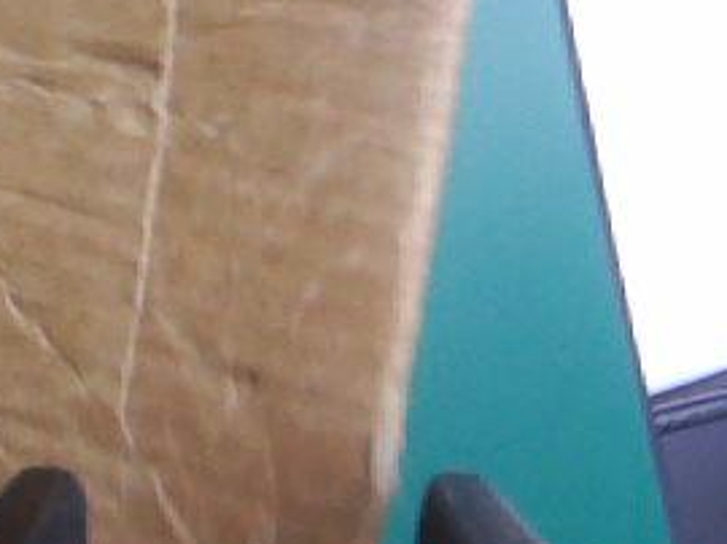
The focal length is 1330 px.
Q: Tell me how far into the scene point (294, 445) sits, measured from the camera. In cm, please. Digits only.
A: 13.0
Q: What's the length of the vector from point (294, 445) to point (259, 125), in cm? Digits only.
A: 3.1
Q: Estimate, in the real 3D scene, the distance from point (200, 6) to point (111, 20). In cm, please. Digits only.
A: 1.0
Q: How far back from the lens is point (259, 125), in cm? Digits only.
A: 12.9
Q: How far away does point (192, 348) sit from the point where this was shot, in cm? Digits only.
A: 13.2
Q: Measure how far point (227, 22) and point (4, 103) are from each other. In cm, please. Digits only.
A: 2.8
